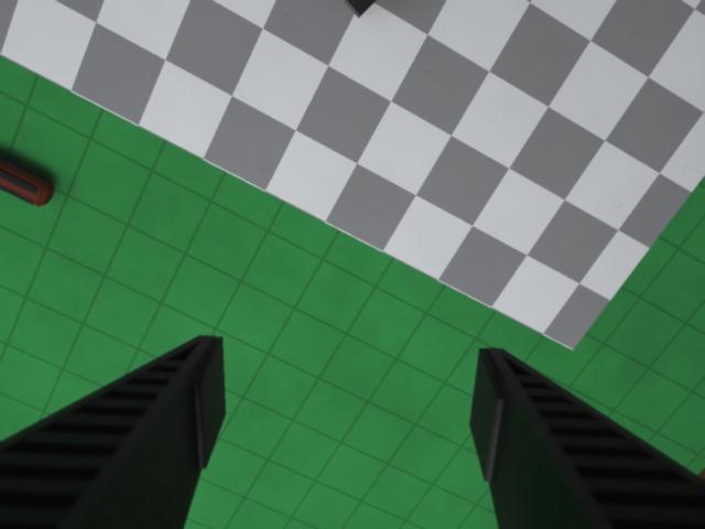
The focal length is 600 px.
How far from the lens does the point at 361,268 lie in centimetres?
39.1

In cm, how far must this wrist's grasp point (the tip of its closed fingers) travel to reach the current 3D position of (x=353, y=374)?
31.2

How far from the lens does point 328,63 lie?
346mm

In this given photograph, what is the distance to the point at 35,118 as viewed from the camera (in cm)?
35.6

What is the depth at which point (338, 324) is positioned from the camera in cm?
40.5

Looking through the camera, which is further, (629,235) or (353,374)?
(353,374)

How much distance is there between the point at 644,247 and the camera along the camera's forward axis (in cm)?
38.8

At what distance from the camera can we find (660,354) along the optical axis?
416 millimetres

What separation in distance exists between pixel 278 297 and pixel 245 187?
0.07 meters

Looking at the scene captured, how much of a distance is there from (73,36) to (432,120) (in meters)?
0.21

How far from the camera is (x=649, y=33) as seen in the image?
0.34 metres

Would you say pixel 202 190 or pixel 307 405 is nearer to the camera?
pixel 202 190

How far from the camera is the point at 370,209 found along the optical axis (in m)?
0.38

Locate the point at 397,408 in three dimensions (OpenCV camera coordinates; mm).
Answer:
(32, 102, 429)

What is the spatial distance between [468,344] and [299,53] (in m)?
0.22

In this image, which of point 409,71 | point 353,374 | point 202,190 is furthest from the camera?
point 353,374

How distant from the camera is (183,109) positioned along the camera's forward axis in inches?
13.96

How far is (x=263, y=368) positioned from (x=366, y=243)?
0.12 metres

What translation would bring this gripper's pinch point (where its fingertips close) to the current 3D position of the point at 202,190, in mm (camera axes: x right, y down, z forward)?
(-92, -67, 261)

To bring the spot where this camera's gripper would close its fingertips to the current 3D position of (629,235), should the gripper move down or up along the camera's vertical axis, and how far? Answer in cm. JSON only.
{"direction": "up", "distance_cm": 4.0}

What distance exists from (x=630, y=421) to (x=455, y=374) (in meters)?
0.14

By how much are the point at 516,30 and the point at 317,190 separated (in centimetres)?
14.6

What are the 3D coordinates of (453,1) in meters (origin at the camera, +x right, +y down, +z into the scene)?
(0.056, -0.146, 0.336)

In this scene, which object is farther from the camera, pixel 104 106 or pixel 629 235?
pixel 629 235

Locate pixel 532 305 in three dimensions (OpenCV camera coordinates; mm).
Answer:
(120, 27, 401)

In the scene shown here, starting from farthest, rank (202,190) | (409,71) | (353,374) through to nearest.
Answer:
(353,374)
(202,190)
(409,71)

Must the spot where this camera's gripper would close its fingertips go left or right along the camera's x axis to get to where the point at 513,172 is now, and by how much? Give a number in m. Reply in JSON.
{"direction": "right", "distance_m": 0.100}
